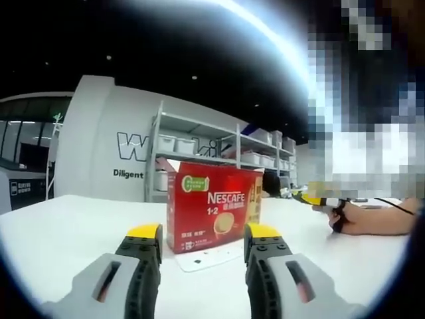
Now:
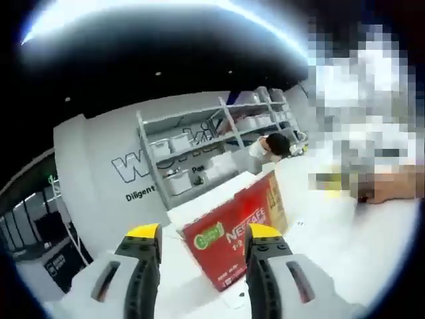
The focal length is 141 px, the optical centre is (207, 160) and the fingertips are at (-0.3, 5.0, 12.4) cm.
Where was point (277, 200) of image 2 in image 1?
[257, 199]
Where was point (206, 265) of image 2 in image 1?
[179, 214]
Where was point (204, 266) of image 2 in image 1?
[177, 214]
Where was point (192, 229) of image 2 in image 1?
[184, 169]
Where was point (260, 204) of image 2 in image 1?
[243, 190]
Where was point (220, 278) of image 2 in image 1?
[184, 235]
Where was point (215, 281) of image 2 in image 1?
[178, 236]
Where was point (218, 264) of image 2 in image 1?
[189, 219]
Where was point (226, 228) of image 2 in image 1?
[211, 187]
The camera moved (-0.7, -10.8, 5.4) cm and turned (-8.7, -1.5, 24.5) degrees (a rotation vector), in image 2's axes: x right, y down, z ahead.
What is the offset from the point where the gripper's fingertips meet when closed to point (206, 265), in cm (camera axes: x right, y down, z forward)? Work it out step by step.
Match in image 1: (179, 214)
Lens distortion: too large to triangulate
Depth ≈ 18.3 cm
Right of the camera ≈ -0.2 cm
Down from the camera ≈ 17.0 cm
Offset = (right, down, depth) - fingertips = (-0.2, 17.0, 18.3) - (-0.3, 5.0, 12.4) = (0.1, 12.0, 5.9) cm
Between the fingers? no
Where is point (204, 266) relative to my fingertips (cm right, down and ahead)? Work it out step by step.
Match in image 1: (177, 214)
Lens distortion: too large to triangulate
Depth ≈ 18.1 cm
Right of the camera ≈ -0.5 cm
Down from the camera ≈ 17.0 cm
Offset = (right, down, depth) - fingertips = (-0.5, 17.0, 18.1) - (-0.3, 5.0, 12.4) = (-0.2, 12.0, 5.7) cm
Between the fingers? no
